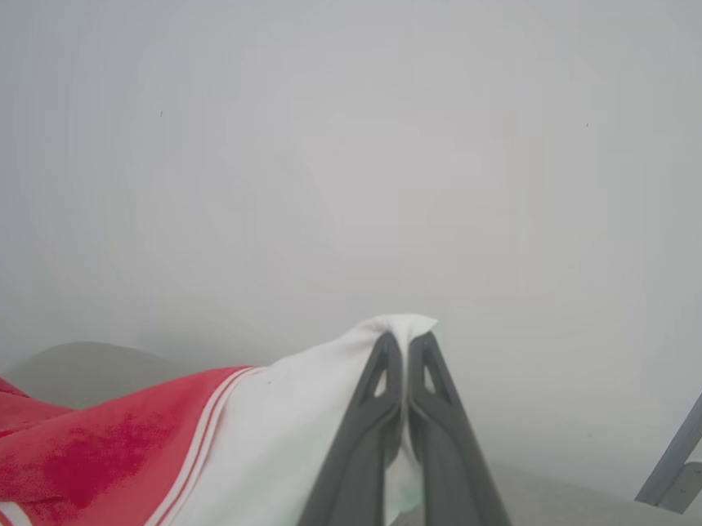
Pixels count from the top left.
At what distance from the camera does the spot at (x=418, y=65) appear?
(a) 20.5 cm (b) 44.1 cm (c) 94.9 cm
b
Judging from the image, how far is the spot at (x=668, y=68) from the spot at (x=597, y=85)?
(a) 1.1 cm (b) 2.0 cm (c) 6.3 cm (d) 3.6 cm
c
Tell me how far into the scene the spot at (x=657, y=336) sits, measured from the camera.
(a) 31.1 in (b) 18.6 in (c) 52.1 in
b
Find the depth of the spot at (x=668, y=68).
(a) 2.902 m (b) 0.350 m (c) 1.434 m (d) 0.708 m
b
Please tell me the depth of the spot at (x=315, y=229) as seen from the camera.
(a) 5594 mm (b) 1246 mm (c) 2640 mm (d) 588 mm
d
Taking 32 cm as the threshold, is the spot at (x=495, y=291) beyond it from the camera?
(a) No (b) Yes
b
